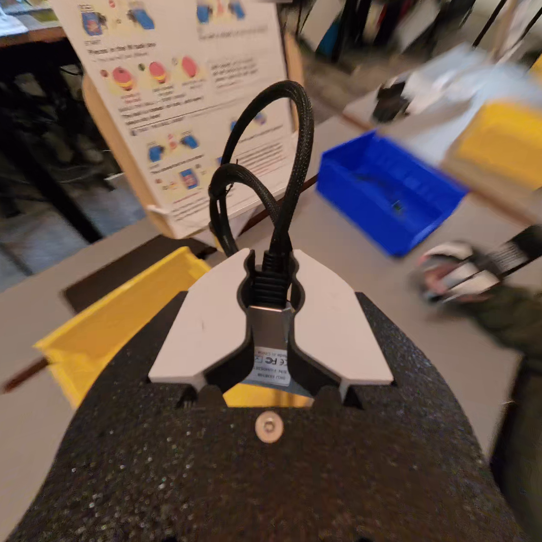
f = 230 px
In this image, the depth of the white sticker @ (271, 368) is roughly 13 centimetres.
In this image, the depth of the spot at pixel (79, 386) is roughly 27 centimetres.
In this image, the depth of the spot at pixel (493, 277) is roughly 39 centimetres.
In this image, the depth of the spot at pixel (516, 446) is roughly 38 centimetres.
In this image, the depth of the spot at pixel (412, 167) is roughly 58 centimetres.
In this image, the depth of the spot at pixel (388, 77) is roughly 272 centimetres.
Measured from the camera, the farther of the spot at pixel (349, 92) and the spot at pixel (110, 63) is the spot at pixel (349, 92).
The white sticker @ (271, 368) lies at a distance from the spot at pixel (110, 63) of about 36 centimetres.
